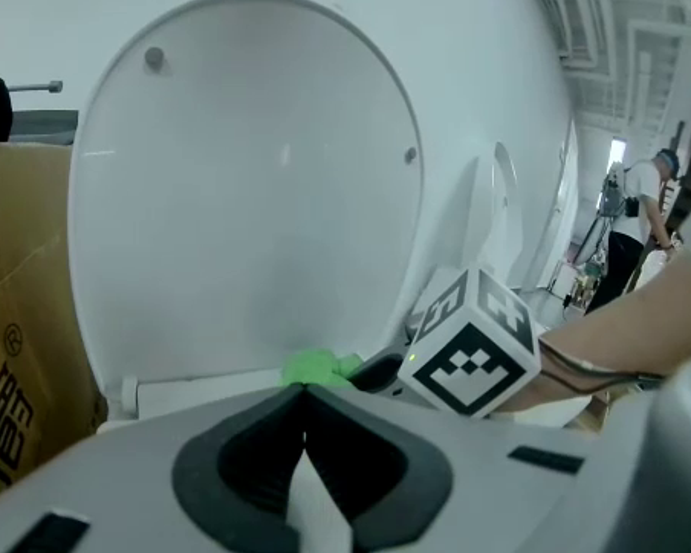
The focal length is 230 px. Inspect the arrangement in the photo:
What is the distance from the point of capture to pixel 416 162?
277 millimetres

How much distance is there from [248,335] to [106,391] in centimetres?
16.1

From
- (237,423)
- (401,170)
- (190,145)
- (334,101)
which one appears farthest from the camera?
(401,170)

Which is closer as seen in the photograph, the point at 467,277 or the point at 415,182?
the point at 467,277

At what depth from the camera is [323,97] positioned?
180 mm

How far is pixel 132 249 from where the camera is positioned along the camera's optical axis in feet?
0.418

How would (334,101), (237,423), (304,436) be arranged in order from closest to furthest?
1. (237,423)
2. (304,436)
3. (334,101)

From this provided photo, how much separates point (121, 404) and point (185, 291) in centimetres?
13.8

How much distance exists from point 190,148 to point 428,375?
0.229m

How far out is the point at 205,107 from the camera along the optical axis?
5.00 inches

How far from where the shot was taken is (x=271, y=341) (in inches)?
9.47

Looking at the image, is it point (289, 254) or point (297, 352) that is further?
point (297, 352)

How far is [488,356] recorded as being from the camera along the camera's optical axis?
0.125 m

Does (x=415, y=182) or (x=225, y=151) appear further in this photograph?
(x=415, y=182)

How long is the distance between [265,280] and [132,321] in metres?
0.127

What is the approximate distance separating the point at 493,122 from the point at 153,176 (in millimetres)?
1137

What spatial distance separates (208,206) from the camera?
0.156m

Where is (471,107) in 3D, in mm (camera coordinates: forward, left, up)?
(667, -460, 571)

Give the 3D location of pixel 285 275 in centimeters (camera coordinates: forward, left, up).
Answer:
(22.2, 5.9, 0.1)

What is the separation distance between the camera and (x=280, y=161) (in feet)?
0.588

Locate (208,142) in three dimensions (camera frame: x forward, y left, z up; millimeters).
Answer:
(139, 99, 103)

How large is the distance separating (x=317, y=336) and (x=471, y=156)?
852 millimetres

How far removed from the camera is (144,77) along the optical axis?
3.55 inches
